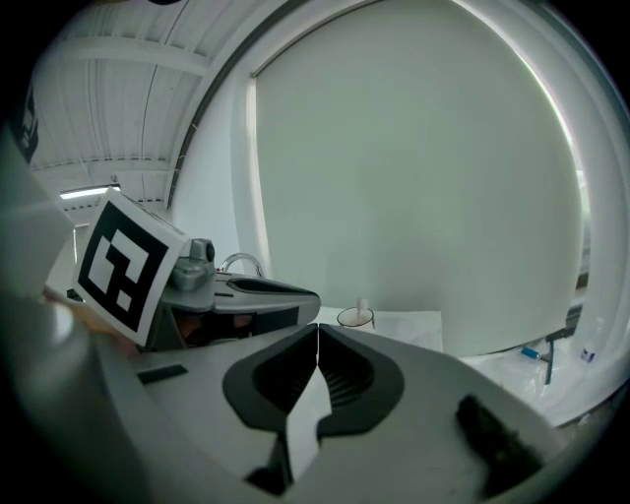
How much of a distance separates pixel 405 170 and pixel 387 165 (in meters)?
0.063

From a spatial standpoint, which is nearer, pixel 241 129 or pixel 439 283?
pixel 439 283

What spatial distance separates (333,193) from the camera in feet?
1.863

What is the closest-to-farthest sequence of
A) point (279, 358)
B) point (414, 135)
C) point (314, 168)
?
point (279, 358), point (414, 135), point (314, 168)

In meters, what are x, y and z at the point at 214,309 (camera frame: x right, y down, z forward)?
(-0.063, 0.036, 0.077)

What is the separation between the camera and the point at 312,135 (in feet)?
1.868

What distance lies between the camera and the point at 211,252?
0.120 metres

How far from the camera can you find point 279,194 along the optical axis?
2.351ft

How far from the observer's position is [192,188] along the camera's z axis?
116.7cm

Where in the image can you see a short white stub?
(362,307)

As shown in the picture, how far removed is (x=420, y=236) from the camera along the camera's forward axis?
432mm

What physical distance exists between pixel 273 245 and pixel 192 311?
0.745m

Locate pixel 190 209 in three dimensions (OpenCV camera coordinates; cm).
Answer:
(-130.5, -42.8, 123.6)

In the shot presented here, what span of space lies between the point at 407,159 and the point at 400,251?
0.314 meters

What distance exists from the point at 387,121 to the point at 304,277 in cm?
73.6

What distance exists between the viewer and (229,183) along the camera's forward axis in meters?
0.693

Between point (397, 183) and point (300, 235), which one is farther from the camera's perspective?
point (300, 235)

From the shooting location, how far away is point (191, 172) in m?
1.183
